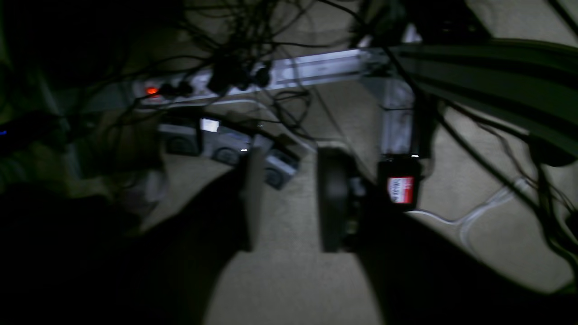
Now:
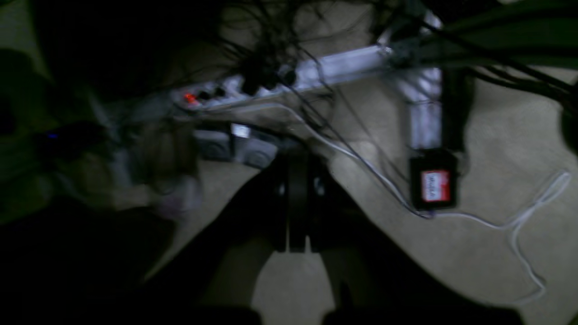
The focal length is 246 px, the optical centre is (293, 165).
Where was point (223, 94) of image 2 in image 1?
[190, 90]
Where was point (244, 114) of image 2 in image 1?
[214, 109]
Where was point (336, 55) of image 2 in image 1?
[314, 56]
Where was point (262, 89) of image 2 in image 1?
[233, 89]
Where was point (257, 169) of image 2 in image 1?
[226, 165]
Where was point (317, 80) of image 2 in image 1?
[292, 80]
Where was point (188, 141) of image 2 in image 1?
[151, 134]
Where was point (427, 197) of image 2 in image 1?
[391, 199]
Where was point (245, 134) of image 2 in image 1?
[215, 129]
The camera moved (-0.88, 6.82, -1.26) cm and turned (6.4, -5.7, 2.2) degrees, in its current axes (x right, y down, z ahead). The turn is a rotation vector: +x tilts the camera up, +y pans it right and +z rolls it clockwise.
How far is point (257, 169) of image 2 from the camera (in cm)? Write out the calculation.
In image 1: (226, 165)
Lens distortion: small
Without the rotation = (226, 165) rotated by (-6.4, 5.7, -2.2) degrees = (252, 194)
Parallax in y = 194 − 169 = 25 px
Pixels from centre = 194 − 165 = 29 px
Depth = (focal length × move down − pixels from centre × move ahead) / parallax = (246 × 6.82 − 29 × (-1.26)) / 25 = (1677.72 − (-36.54)) / 25 = 1714.26 / 25 = 68.6 cm
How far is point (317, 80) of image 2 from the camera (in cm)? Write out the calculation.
In image 1: (292, 80)
Lens distortion: small
Without the rotation = (292, 80) rotated by (-6.4, 5.7, -2.2) degrees = (314, 109)
Parallax in y = 109 − 80 = 29 px
Pixels from centre = 109 − 165 = -56 px
Depth = (focal length × move down − pixels from centre × move ahead) / parallax = (246 × 6.82 − (-56) × (-1.26)) / 29 = (1677.72 − 70.56) / 29 = 1607.16 / 29 = 55.4 cm
